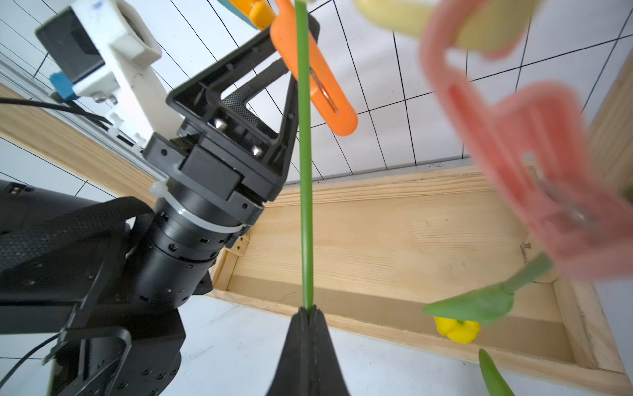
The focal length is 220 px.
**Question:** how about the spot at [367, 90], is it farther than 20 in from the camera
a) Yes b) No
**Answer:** b) No

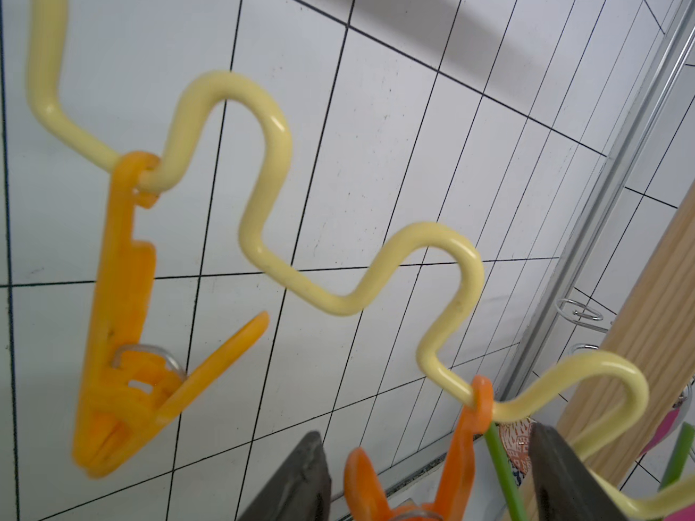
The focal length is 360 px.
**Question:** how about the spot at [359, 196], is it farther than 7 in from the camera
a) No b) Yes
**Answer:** b) Yes

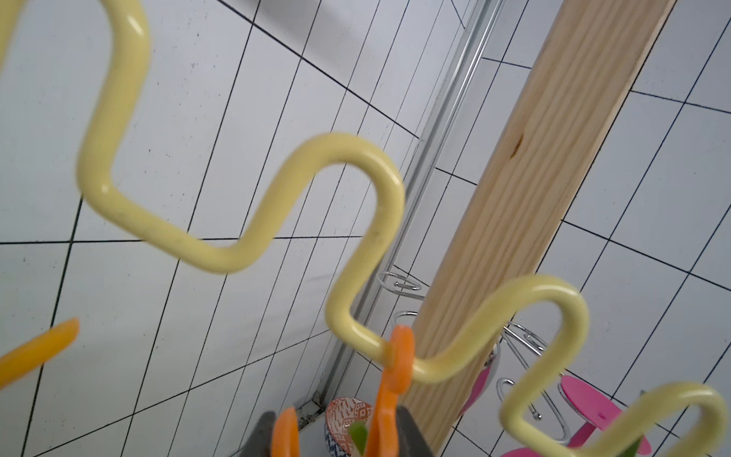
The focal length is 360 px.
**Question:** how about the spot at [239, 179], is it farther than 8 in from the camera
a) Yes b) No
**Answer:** a) Yes

